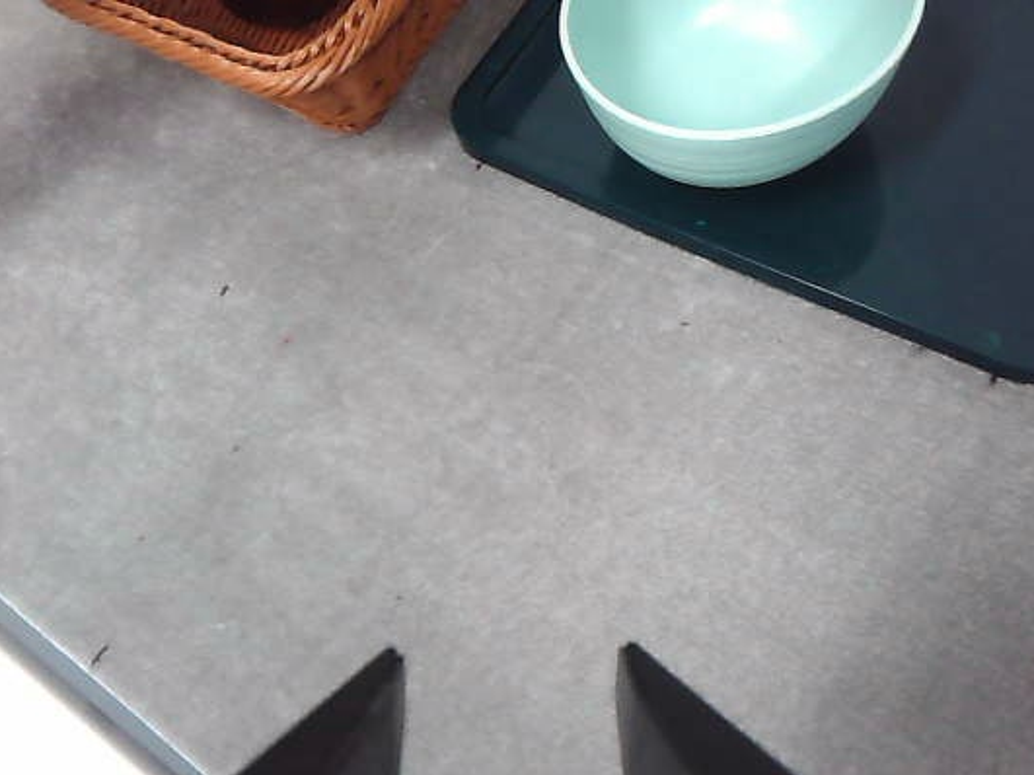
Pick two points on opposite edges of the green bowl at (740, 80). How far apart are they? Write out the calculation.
Physical span ≈ 9.4 cm
Edge pixels: (583, 94), (883, 94)
Span in the image = 883 − 583 = 300 px
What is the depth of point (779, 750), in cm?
26.4
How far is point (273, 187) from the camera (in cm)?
39.6
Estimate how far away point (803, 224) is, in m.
0.323
